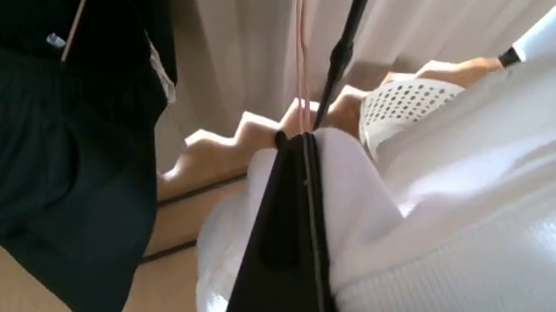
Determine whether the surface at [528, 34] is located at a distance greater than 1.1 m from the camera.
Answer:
Yes
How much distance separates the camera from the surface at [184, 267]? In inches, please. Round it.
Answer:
It's 50 in away.
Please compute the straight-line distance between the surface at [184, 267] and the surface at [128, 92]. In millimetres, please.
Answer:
They're about 918 mm apart.
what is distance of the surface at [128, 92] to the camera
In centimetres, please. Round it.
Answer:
Close to 47 cm.
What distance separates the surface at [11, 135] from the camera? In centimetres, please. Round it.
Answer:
Close to 34 cm.
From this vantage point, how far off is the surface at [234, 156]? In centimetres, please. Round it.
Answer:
Around 141 cm.
